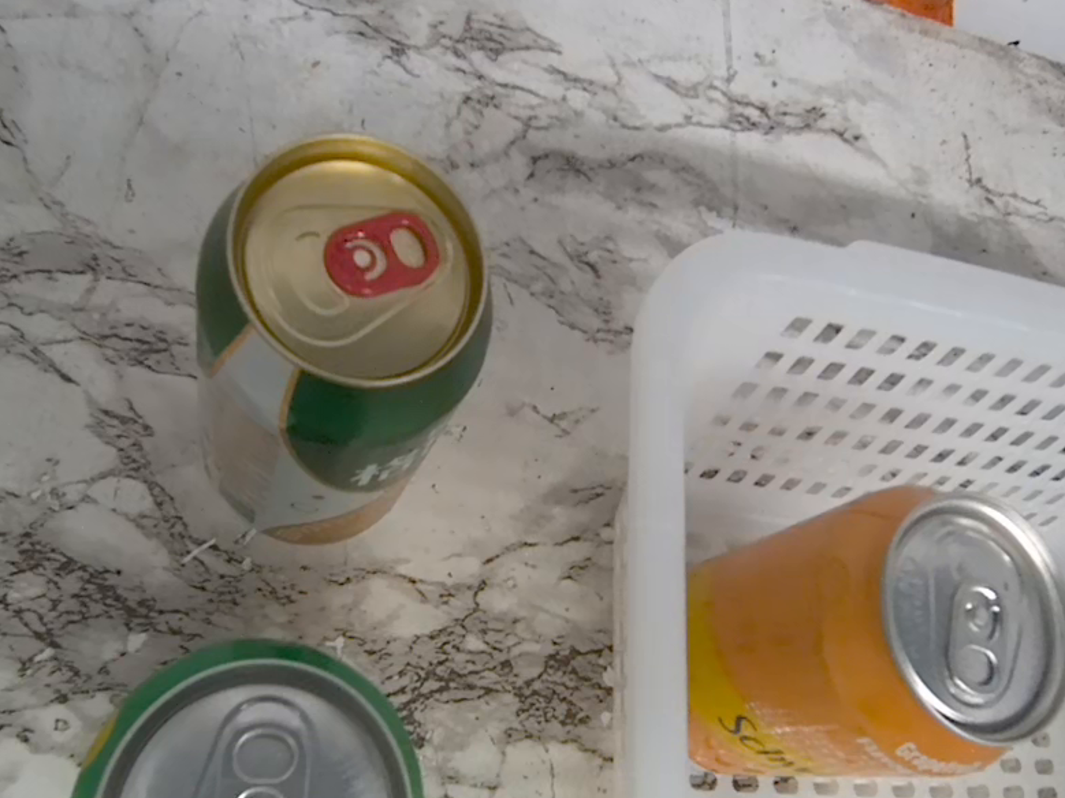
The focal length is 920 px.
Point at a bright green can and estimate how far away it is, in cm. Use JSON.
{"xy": [336, 260], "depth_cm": 18.8}
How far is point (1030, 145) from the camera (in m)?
0.433
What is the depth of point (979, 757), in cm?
20.3
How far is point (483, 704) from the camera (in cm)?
28.9
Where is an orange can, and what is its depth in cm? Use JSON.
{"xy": [883, 625], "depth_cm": 19.6}
